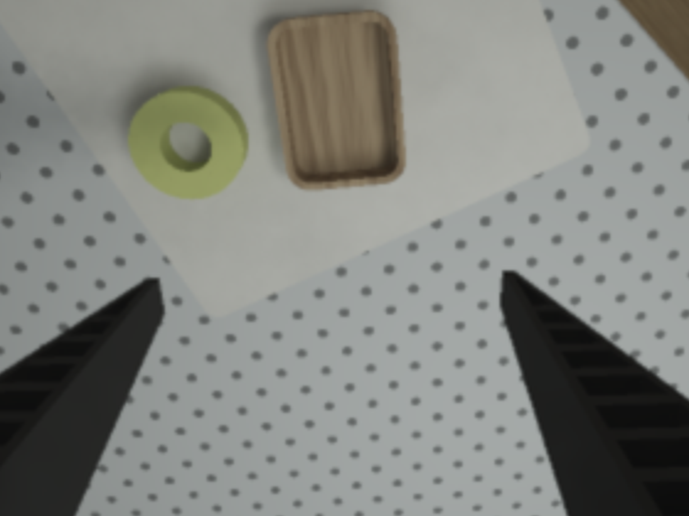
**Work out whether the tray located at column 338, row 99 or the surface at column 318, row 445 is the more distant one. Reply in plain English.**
Out of the tray located at column 338, row 99 and the surface at column 318, row 445, the one further from the camera is the surface at column 318, row 445.

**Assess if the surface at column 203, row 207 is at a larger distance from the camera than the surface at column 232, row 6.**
yes

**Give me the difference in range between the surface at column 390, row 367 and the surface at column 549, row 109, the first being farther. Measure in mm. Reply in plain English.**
The front-to-back separation from the surface at column 549, row 109 back to the surface at column 390, row 367 is 103 mm.

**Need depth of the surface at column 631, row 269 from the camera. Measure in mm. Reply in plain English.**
The picture puts the surface at column 631, row 269 at a depth of 399 mm.

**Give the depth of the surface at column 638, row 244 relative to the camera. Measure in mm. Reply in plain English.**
The surface at column 638, row 244 appears at a camera distance of 389 mm.

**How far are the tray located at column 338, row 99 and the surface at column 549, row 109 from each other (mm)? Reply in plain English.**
Measured point to point, the tray located at column 338, row 99 and the surface at column 549, row 109 are 138 mm apart.

